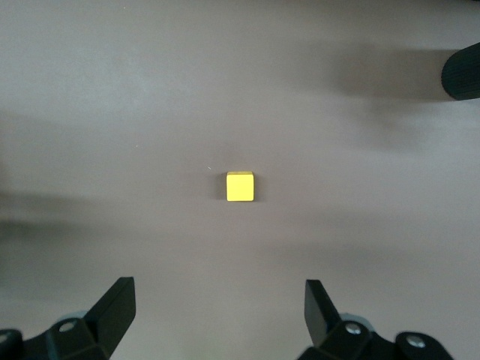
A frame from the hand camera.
Along its own axes, the gripper should go toward the yellow cube by 0.3 in right and 0.7 in up.
Ignoring sideways offset, the yellow cube is ahead of the fingertips along the tool axis by 14.9 in.
